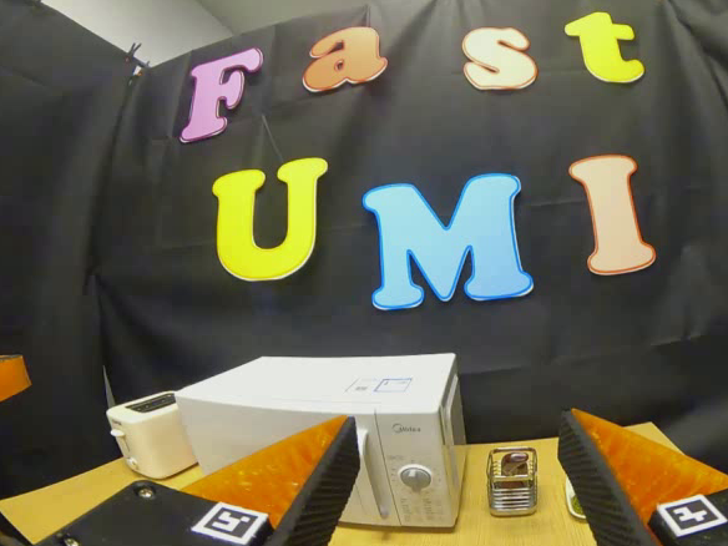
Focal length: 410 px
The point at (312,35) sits 99.0 centimeters from the camera.
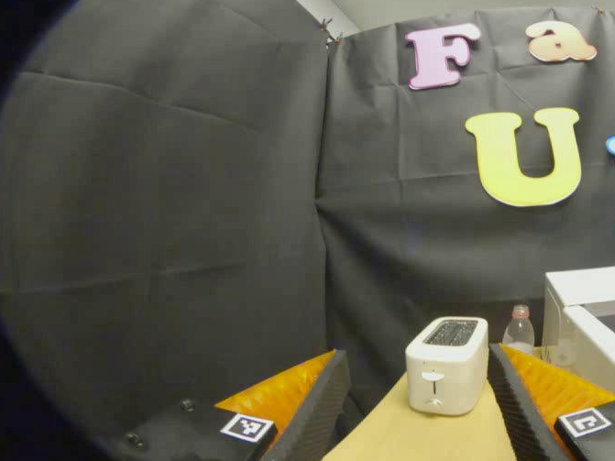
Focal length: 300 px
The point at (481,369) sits 44.0 centimeters from the camera.
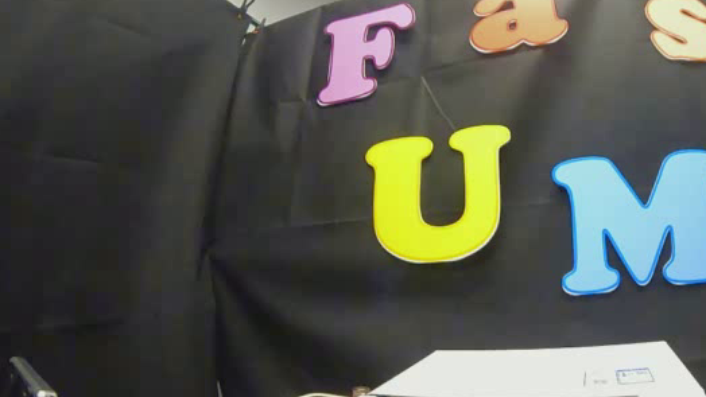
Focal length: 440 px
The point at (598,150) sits 75.3 centimeters from the camera.
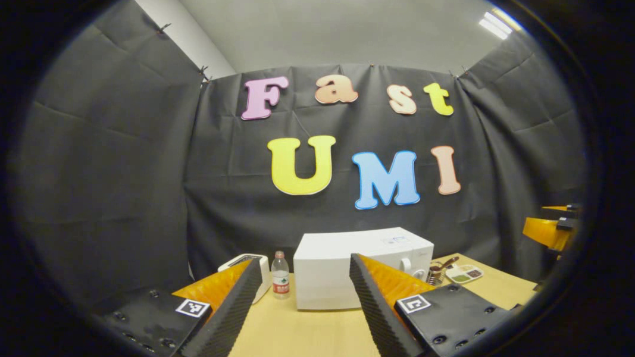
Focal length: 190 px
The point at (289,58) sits 223.3 centimeters from the camera.
